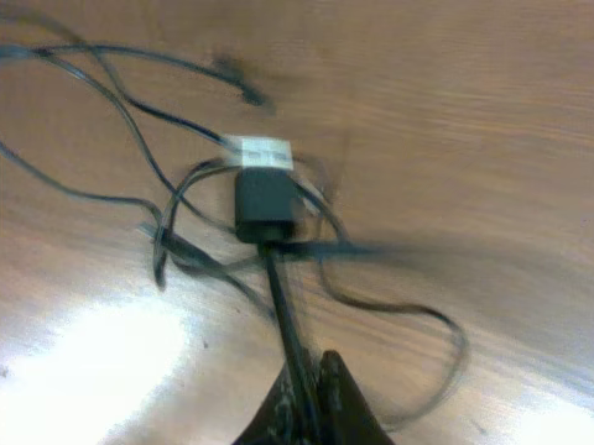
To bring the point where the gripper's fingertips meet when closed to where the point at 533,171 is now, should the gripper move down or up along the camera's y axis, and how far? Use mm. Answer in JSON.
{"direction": "up", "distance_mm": 70}

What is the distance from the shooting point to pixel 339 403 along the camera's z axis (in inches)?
2.60

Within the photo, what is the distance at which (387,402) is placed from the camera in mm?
323

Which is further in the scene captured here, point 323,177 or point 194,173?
point 194,173

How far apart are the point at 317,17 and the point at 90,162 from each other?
265 mm

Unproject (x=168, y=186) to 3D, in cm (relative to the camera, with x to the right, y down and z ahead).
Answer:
(-11.9, -3.4, 38.2)

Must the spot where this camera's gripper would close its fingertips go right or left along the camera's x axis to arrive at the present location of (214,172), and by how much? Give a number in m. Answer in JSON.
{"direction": "left", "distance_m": 0.078}

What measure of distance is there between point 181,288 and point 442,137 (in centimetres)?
26.9

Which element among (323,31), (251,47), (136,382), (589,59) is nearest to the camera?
(589,59)

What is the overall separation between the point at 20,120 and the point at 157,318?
26.5 cm

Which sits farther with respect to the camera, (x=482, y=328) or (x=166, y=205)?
(x=166, y=205)

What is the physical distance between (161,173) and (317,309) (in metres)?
0.193

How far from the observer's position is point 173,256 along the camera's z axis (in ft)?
1.274

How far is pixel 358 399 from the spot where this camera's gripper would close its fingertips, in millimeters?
28

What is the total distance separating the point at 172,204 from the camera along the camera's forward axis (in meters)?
0.383

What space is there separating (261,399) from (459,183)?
256 millimetres

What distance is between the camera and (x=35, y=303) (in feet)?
1.532

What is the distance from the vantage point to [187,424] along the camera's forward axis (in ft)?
1.323

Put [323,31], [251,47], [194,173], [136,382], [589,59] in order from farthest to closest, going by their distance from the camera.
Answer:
[136,382] > [194,173] > [251,47] > [323,31] > [589,59]

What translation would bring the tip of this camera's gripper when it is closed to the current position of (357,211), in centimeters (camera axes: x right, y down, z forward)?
(4.3, -4.3, 22.2)

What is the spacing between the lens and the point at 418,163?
0.296m

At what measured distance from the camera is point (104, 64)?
15.64 inches

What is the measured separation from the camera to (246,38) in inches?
13.32

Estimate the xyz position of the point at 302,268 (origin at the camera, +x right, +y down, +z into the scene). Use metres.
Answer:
(0.005, 0.039, 0.340)

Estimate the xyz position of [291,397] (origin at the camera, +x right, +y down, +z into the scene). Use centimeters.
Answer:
(-0.1, 3.1, 7.0)

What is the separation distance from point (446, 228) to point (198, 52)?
0.258 meters

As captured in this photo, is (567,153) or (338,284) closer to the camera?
(567,153)
